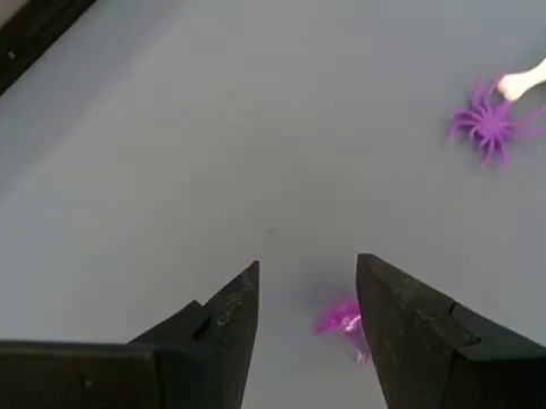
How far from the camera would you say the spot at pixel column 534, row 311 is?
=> Around 0.125 m
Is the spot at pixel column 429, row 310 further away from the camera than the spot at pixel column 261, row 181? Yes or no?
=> No
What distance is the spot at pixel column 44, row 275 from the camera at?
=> Around 0.122 m
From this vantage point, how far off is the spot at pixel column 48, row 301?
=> Around 0.121 m
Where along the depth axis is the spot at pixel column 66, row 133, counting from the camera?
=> Around 0.128 m
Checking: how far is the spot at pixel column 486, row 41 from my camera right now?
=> Around 0.136 m
